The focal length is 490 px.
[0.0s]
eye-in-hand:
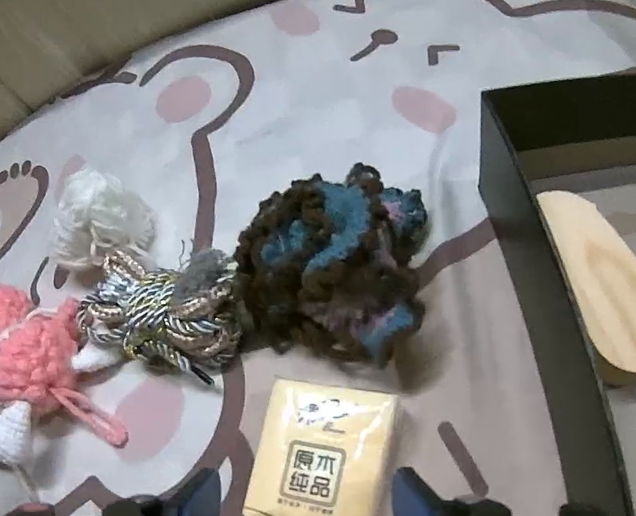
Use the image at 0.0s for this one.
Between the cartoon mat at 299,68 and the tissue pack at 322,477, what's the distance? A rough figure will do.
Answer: approximately 10 inches
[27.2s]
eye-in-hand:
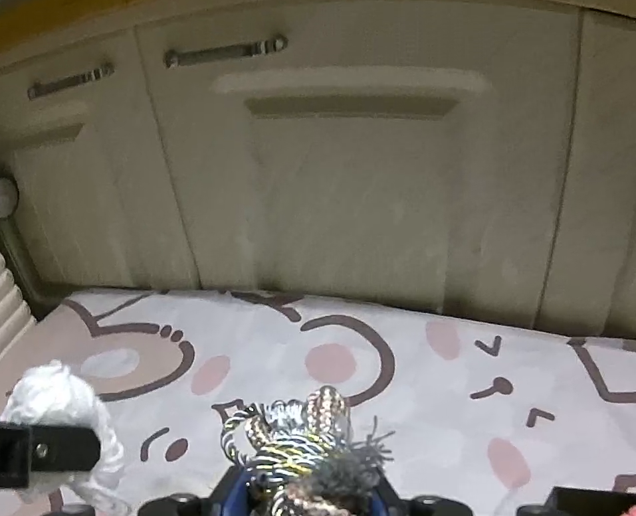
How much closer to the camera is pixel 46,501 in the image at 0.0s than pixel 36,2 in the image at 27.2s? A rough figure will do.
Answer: 5 inches
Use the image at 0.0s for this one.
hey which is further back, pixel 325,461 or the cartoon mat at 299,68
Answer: the cartoon mat at 299,68
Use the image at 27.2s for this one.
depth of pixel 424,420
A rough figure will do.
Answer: approximately 14 inches
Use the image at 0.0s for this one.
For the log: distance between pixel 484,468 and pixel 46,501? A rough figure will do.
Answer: approximately 9 inches
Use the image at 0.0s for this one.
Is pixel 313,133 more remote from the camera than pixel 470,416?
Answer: yes
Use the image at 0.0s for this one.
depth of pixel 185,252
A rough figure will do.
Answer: approximately 11 inches
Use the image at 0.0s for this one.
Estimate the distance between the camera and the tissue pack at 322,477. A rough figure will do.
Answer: approximately 7 inches
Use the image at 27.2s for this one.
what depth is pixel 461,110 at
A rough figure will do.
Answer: approximately 14 inches
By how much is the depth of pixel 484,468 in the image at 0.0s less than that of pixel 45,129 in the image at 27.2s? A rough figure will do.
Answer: 11 inches
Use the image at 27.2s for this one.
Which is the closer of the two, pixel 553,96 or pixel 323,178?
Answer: pixel 553,96
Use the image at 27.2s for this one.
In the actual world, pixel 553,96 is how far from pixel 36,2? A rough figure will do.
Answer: approximately 17 inches
